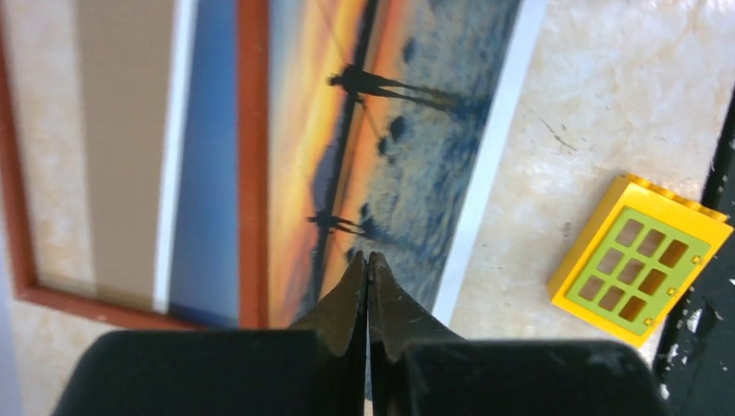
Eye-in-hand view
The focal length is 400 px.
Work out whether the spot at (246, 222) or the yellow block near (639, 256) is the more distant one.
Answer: the spot at (246, 222)
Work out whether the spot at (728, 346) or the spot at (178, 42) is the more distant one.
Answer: the spot at (178, 42)
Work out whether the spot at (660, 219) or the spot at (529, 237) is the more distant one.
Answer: the spot at (529, 237)
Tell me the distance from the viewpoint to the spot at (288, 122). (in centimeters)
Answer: 34.2 cm
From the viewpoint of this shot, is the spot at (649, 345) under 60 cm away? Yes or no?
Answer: yes
